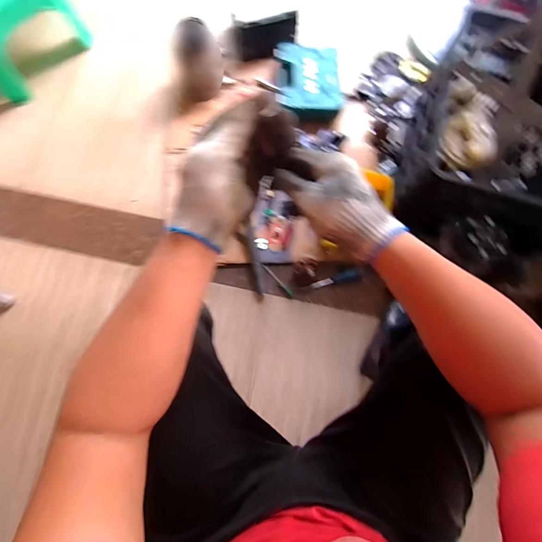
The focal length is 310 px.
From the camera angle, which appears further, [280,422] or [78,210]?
[78,210]

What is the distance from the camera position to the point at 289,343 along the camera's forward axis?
33.93 inches

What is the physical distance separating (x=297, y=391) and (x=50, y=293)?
742 millimetres

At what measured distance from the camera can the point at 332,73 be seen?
3.295ft

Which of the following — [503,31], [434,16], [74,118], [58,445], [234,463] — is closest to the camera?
[58,445]

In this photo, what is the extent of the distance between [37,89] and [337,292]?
116.5cm

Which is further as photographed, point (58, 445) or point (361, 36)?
point (361, 36)

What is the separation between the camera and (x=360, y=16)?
5.122 feet

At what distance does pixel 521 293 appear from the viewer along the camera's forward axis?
930 millimetres

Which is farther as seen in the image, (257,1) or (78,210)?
(257,1)

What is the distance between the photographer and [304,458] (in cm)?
47.0

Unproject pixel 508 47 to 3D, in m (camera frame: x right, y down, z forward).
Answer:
(0.587, -0.552, 0.775)

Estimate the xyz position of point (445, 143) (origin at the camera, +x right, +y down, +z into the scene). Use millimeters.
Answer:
(400, -292, 721)

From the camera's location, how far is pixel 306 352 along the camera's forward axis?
2.818 ft

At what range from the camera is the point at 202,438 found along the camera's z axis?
42.1 cm

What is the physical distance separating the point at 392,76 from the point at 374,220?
100.3cm

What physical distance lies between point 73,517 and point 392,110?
1177 mm

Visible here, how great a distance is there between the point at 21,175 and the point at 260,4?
152.6cm

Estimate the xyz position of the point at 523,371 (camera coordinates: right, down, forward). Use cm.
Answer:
(21.9, 8.7, 27.3)

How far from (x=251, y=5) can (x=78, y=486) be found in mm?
2160

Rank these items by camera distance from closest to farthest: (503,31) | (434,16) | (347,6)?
(503,31), (434,16), (347,6)

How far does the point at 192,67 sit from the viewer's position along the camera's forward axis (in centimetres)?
96.3

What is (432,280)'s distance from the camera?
29.3 cm
